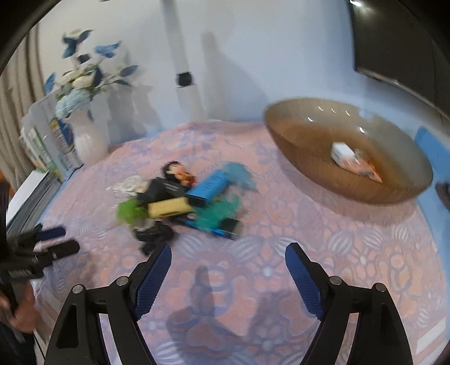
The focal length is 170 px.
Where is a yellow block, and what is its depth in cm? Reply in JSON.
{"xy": [168, 209], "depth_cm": 17.8}
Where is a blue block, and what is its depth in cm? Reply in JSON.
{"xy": [209, 188], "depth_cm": 19.2}
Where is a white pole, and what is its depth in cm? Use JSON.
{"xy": [182, 70], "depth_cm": 27.7}
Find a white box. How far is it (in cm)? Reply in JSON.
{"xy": [342, 152], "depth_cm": 20.9}
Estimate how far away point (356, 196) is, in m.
0.133
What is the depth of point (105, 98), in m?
0.387
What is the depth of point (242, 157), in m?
0.273
